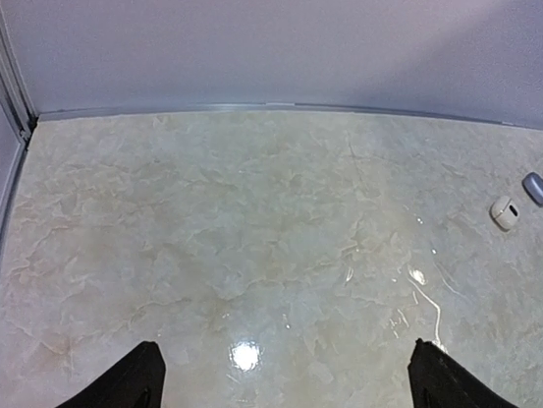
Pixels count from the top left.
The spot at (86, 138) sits 0.37 m from the camera.
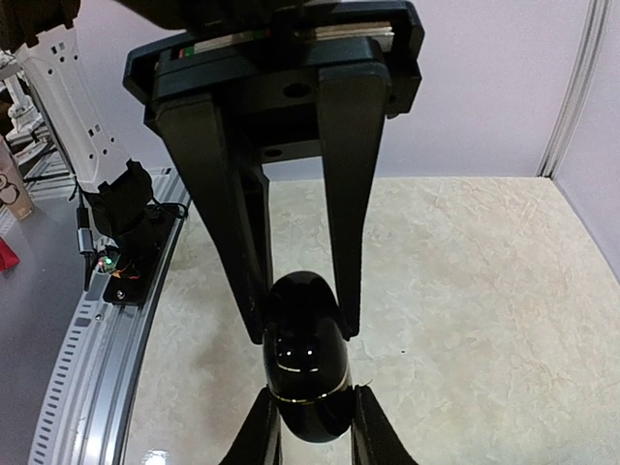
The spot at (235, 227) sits 0.09 m from the camera.
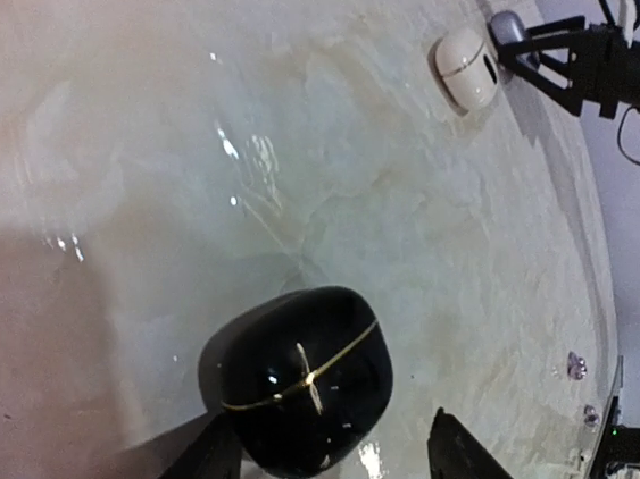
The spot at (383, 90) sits 0.16 m from the camera.
